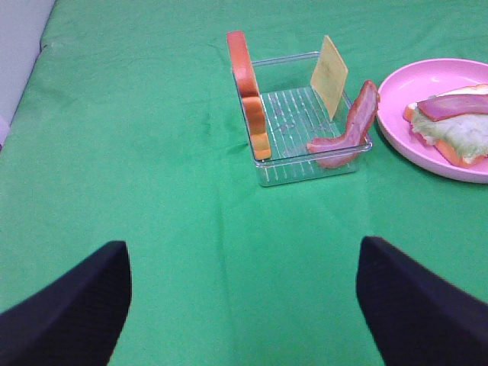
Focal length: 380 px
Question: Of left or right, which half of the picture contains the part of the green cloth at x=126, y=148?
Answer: Left.

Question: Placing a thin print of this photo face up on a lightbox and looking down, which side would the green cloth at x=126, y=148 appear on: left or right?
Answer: Left.

